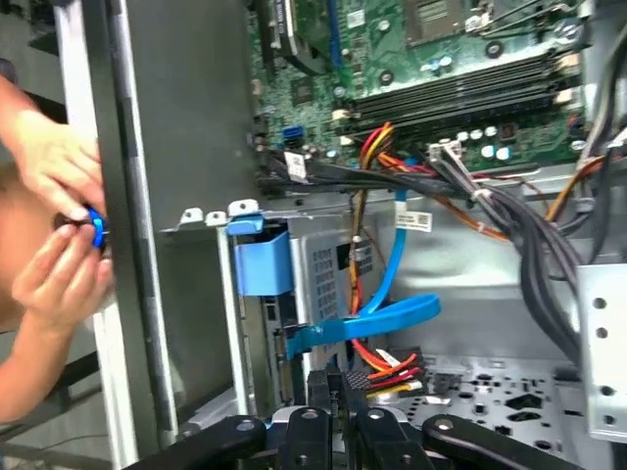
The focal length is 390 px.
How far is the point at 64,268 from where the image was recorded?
0.415m

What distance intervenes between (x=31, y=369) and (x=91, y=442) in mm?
1444

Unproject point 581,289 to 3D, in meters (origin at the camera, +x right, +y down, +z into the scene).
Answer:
(0.092, 0.017, 0.131)

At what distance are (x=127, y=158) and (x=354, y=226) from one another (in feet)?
0.473

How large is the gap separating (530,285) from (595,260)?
43 mm

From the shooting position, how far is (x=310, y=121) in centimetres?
32.5

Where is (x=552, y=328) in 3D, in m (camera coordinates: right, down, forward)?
(0.103, 0.038, 0.165)

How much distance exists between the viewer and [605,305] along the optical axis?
0.128m

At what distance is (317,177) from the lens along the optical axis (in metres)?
0.250

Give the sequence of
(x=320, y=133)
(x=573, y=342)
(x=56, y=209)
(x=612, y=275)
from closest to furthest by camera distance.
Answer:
(x=612, y=275) < (x=573, y=342) < (x=320, y=133) < (x=56, y=209)

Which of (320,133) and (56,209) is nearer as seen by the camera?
(320,133)

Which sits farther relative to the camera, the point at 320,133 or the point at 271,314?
the point at 320,133

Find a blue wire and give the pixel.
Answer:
[377, 315]

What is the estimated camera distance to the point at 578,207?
22.4 cm

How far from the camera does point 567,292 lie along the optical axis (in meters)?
0.218

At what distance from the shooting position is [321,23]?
286 mm

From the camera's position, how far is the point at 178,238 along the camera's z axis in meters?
0.237

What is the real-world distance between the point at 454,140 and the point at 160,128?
0.194 m
